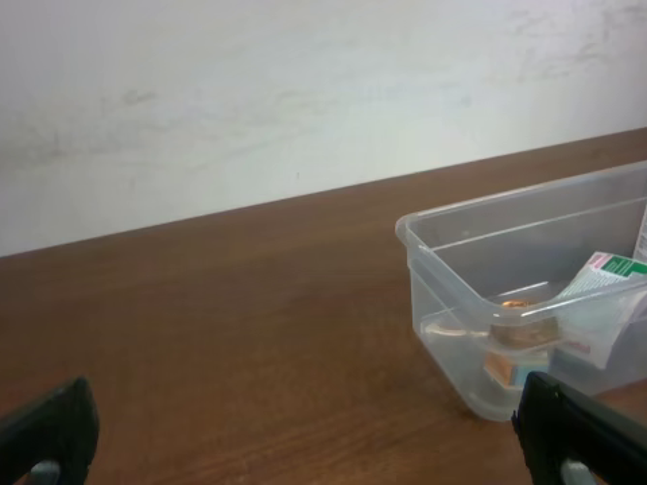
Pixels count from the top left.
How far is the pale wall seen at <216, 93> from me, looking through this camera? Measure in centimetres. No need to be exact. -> It's 55 centimetres away.
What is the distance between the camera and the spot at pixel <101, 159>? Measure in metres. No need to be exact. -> Depth: 0.55 metres.
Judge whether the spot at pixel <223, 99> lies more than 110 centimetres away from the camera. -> No
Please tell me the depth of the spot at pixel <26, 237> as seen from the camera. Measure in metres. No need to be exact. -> Somewhere near 0.56 metres.
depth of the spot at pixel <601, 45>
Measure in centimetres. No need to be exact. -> Somewhere near 67 centimetres.
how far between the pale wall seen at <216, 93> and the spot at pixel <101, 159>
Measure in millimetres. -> ~169 millimetres
